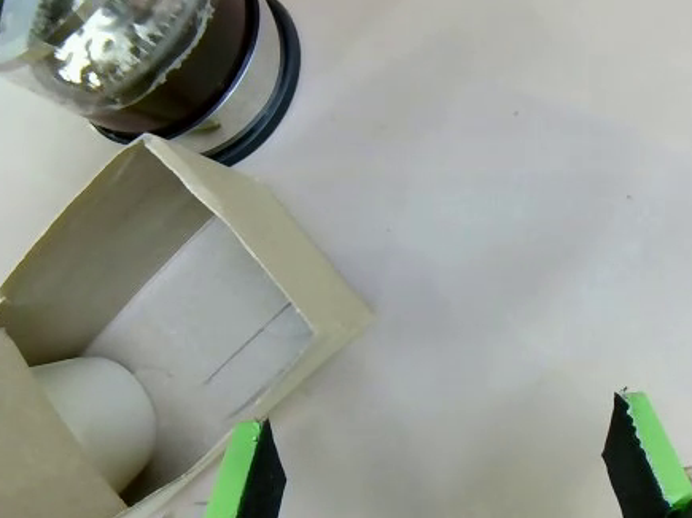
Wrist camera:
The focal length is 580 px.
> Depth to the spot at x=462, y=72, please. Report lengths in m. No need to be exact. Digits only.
0.24
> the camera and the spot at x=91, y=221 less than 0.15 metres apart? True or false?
False.
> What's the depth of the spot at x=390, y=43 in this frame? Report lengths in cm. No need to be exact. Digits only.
25
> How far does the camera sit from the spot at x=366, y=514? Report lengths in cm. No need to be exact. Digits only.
24
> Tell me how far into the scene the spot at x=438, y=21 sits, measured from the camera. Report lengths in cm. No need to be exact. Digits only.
25
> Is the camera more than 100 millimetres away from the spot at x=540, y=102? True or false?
True.
